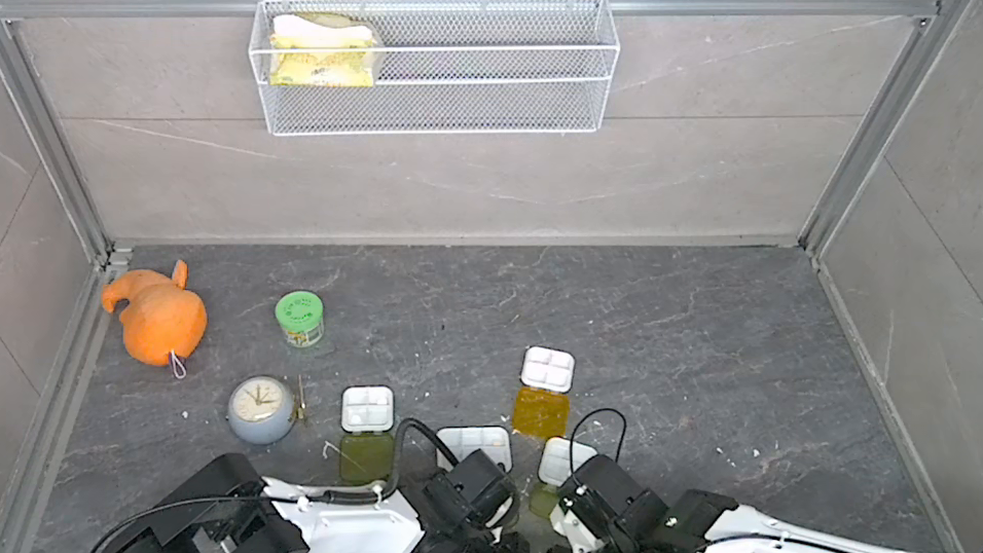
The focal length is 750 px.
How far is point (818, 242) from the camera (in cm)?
124.5
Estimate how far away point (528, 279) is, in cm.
118.8
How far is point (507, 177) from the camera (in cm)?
117.4
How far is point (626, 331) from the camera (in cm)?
112.0
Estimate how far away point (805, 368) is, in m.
1.084
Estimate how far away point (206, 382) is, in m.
1.063
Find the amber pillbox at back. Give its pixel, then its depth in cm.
(541, 405), 104.0 cm
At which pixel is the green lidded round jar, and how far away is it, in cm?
(299, 314), 107.8 cm
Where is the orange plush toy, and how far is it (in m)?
(162, 319), 1.030 m
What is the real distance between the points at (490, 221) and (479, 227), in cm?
2.1
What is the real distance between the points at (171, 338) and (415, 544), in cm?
53.3
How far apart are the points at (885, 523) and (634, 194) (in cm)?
57.6
